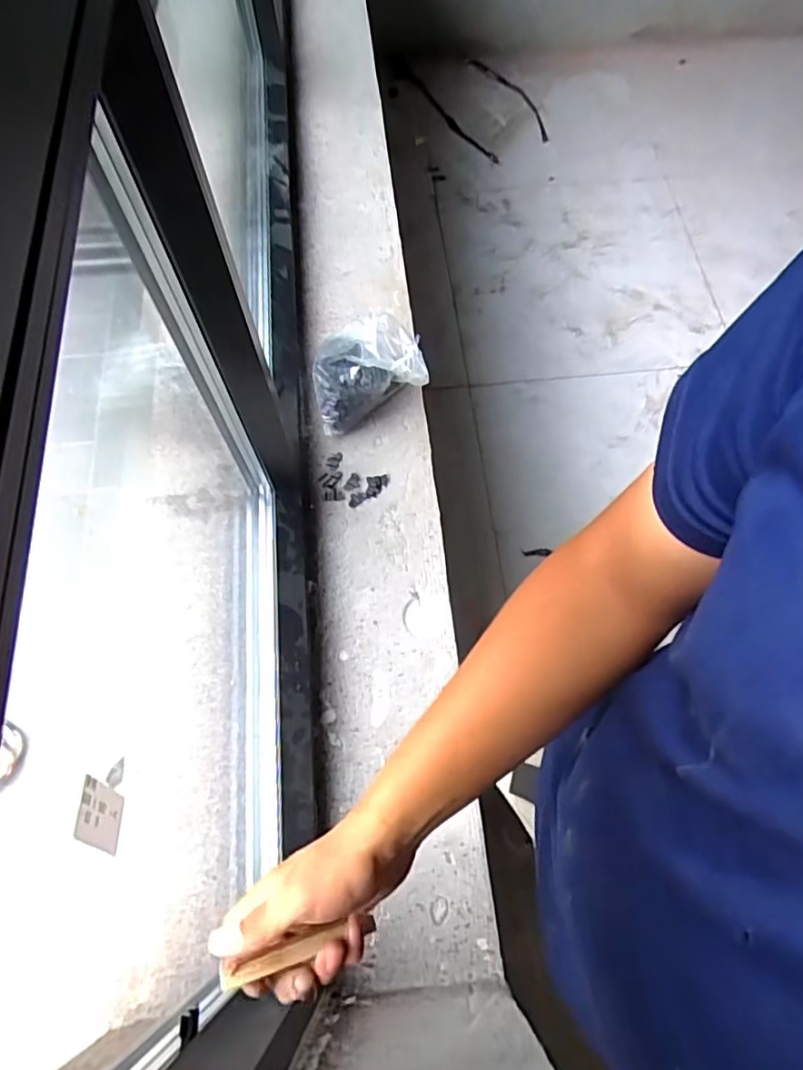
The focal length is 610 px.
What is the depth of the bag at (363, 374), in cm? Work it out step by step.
Edge pixels: (316, 400), (418, 337)
Real size ≈ 18.7 cm
Size in the image = √((418 − 316)² + (400 − 337)²) = 120 px
Depth = focal length × real size / size in the image = 610 × 18.7 / 120 = 95.1 cm
